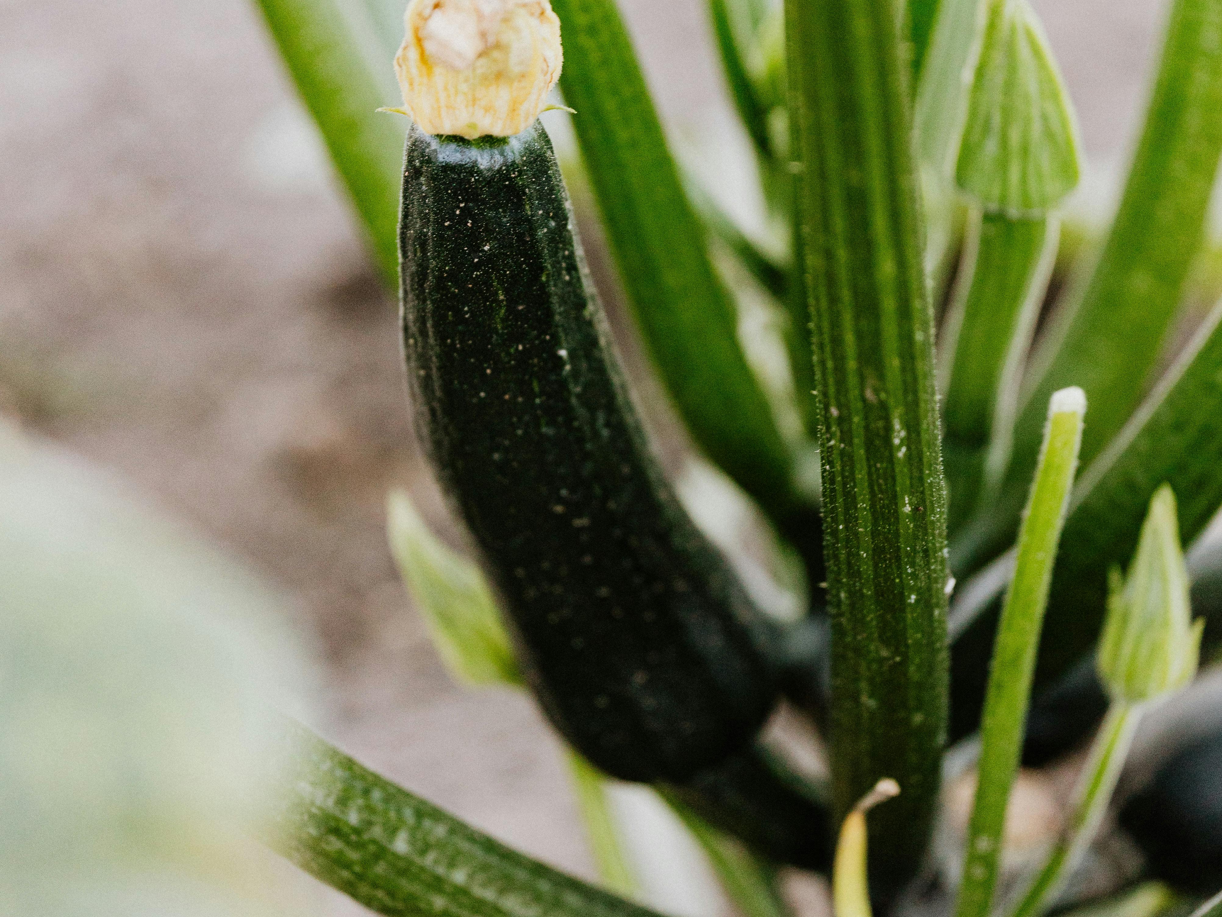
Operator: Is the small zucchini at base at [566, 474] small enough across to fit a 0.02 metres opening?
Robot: No
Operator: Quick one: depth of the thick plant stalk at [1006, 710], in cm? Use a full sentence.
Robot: Relative to the camera, the thick plant stalk at [1006, 710] sits at a depth of 48.8 centimetres.
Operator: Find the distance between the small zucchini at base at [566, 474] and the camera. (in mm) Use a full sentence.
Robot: Measured from the camera, the small zucchini at base at [566, 474] is 501 millimetres away.
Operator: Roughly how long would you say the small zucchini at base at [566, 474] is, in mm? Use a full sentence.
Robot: The maximum extent of the small zucchini at base at [566, 474] is roughly 139 millimetres.
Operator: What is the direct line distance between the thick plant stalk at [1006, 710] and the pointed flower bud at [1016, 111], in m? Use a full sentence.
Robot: The distance of the thick plant stalk at [1006, 710] from the pointed flower bud at [1016, 111] is about 0.119 metres.
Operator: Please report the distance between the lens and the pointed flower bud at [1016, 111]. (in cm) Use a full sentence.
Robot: From the viewpoint of this photo, the pointed flower bud at [1016, 111] is 50.8 centimetres away.
